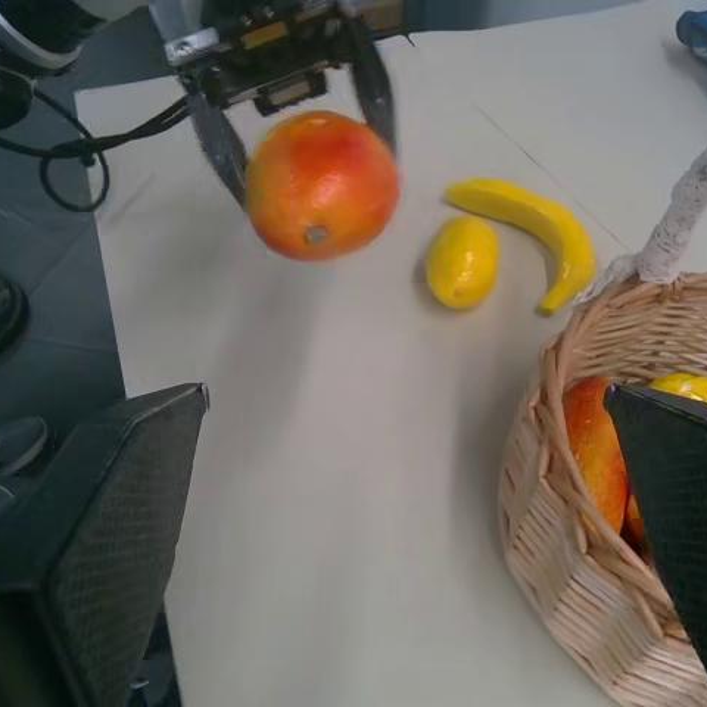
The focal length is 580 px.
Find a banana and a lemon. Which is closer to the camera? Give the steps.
Banana: pixel (497, 199), depth ≈ 45.6 cm
Lemon: pixel (464, 249), depth ≈ 39.6 cm
Compare the depths: 39.6 < 45.6
Answer: lemon
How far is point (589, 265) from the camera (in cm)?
42.8
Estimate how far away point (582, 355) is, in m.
0.300
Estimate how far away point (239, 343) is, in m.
0.394
